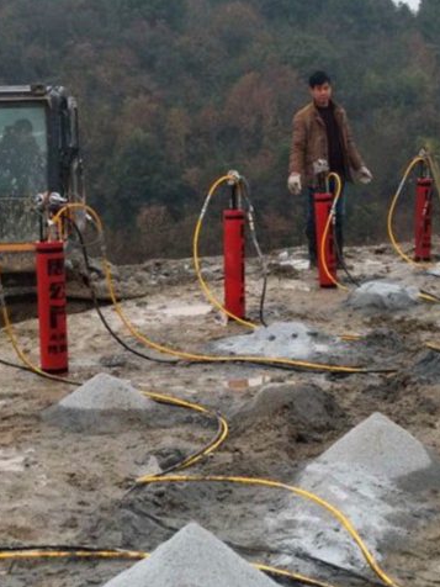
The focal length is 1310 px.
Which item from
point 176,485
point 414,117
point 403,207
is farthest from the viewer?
point 414,117

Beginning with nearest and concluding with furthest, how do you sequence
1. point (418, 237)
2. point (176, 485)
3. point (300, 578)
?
point (300, 578) → point (176, 485) → point (418, 237)

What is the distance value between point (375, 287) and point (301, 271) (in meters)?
2.15

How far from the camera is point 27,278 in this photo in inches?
478

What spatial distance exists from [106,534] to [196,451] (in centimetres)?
123

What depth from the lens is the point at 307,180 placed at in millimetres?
11724

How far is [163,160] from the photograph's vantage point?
39.9 metres

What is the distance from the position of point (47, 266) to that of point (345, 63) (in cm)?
4225

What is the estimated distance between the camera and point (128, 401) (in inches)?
274

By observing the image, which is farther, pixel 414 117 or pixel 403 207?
pixel 414 117

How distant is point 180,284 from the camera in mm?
12776

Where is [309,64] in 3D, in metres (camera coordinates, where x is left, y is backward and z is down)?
(-3.33, -48.17, -8.46)

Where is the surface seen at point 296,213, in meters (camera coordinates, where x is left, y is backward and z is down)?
(-2.08, -35.53, -2.16)

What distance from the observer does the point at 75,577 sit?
4.62 metres

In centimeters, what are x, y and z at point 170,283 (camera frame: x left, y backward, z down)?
(50, -1322, -11)

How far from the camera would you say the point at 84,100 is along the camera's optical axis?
4540 cm

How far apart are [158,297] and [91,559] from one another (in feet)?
22.3

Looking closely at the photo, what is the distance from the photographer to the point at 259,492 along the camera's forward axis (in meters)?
5.54

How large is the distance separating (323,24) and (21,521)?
50.7m

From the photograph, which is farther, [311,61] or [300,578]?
[311,61]

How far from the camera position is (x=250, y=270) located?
1281 centimetres

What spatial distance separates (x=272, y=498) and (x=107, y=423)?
1.56m

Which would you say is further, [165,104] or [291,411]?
[165,104]
